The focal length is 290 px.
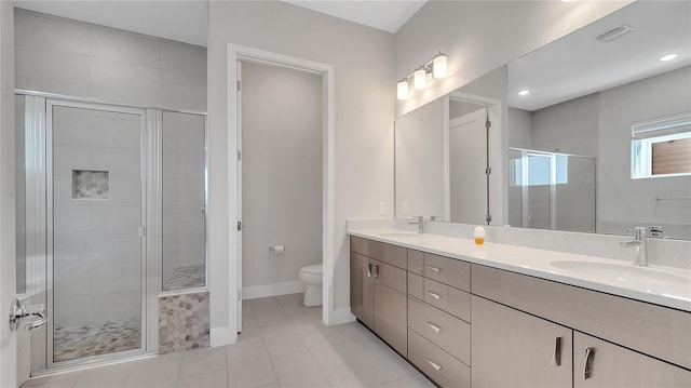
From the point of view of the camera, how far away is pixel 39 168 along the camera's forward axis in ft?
7.27

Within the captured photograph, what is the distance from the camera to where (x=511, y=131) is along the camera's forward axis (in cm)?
189

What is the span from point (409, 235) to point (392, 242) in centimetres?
50

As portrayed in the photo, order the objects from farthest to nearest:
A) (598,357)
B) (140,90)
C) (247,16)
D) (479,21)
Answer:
(140,90) → (247,16) → (479,21) → (598,357)

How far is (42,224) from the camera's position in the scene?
87.0 inches

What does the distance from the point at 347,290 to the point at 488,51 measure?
2250mm

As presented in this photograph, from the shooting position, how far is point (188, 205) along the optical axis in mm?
2691

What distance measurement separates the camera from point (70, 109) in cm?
236

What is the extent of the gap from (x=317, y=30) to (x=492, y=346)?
274 cm

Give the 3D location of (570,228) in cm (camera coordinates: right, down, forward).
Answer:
(117, 18, 153)

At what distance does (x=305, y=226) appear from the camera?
149 inches

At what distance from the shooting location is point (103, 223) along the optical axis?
2.64 m

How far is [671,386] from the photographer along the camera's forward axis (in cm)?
79

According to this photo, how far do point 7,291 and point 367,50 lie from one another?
297cm

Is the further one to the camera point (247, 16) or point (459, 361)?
point (247, 16)

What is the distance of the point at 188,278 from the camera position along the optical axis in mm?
2521

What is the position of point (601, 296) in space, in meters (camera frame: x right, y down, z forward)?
(0.82, 0.33, 0.94)

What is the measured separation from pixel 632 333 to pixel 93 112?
11.5 ft

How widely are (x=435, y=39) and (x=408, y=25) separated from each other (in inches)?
19.1

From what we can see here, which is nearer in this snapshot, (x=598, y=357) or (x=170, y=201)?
(x=598, y=357)

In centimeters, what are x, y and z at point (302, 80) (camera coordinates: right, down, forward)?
(-55, -145, 377)

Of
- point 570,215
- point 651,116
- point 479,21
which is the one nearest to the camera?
point 651,116

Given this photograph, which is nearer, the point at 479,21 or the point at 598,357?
the point at 598,357
